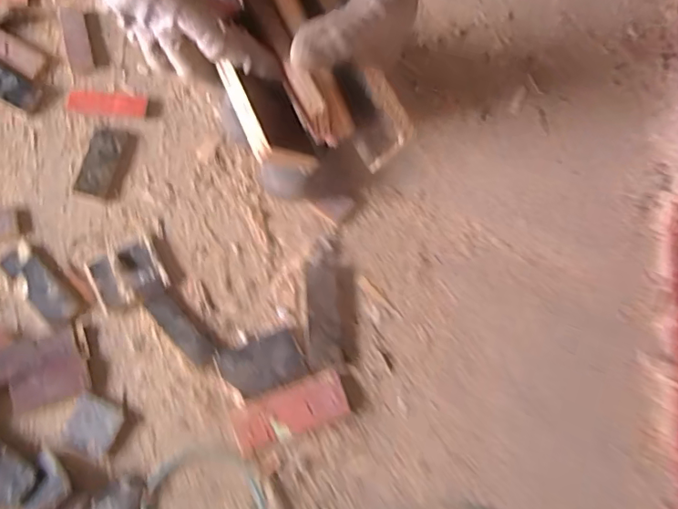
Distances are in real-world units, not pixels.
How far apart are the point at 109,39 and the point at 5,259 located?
502mm

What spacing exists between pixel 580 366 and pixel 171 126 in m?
0.888

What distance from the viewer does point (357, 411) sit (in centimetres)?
89.6

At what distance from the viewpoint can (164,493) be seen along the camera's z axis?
2.715 feet

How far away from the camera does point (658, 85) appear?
42.66 inches

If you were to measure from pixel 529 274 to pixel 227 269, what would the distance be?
55.6cm

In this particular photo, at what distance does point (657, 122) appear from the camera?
1.063 meters

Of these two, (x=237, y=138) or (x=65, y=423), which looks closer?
(x=65, y=423)

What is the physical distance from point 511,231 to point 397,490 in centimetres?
51.2

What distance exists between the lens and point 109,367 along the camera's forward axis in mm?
885

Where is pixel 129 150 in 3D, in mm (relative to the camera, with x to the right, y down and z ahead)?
(-415, -205, 1000)

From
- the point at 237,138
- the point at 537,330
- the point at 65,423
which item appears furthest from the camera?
the point at 237,138

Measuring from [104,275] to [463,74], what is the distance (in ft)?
2.701

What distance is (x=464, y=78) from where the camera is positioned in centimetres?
110.2

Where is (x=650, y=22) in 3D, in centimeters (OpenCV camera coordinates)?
(65.3, -48.8, 114.6)

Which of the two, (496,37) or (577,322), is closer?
(577,322)

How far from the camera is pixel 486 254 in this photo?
988 mm

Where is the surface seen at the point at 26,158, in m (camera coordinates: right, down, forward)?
(-0.618, -0.190, 0.984)

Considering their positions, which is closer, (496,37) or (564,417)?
(564,417)

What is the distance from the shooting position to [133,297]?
913 millimetres

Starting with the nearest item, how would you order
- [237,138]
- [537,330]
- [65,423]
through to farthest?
[65,423]
[537,330]
[237,138]

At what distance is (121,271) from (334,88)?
2.342 ft

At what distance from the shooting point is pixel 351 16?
31.6 cm
